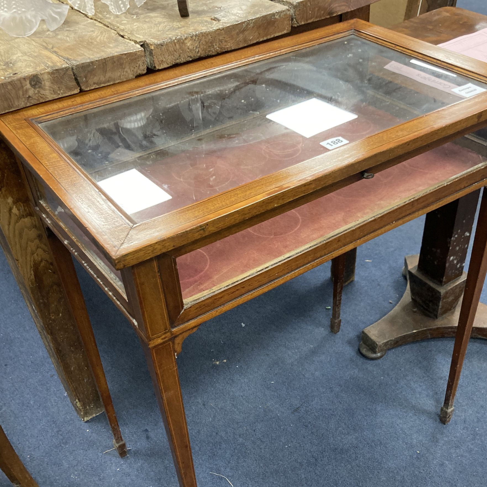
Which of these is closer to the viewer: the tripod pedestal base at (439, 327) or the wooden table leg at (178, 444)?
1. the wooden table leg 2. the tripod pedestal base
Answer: 1.
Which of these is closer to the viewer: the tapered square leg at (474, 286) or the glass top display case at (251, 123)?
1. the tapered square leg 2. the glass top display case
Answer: 2.
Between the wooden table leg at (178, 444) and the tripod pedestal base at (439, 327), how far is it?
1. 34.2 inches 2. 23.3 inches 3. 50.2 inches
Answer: 1.
